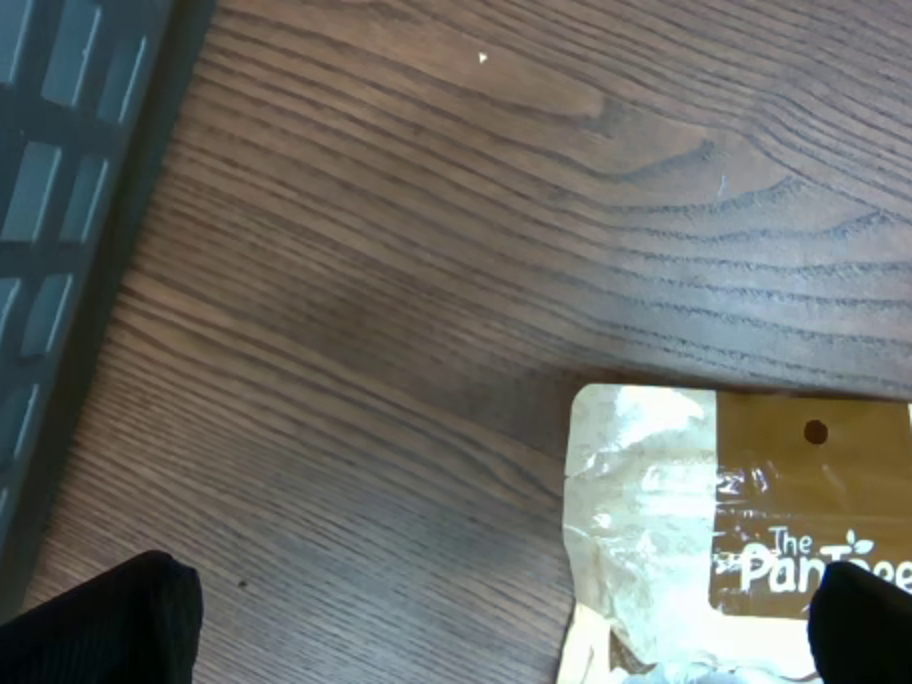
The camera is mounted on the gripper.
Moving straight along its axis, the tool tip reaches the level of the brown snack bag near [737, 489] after 8.2 centimeters.
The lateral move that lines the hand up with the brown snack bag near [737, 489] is 7.1 centimeters to the right.
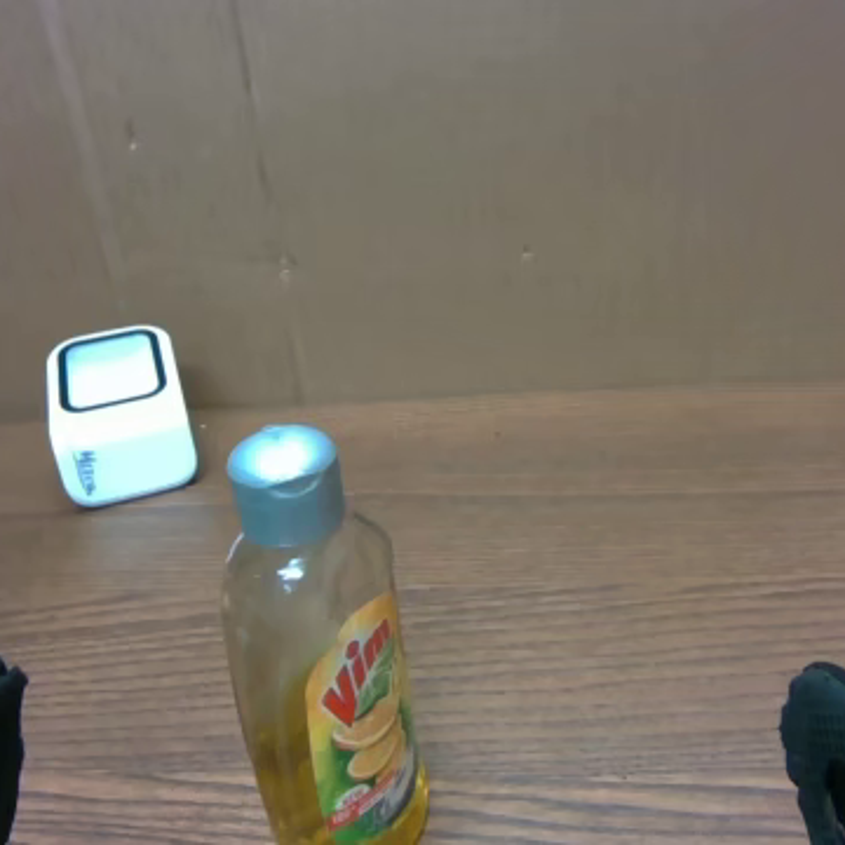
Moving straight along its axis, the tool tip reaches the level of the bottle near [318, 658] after 10.4 centimeters.
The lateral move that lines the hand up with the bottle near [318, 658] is 3.2 centimeters to the left.
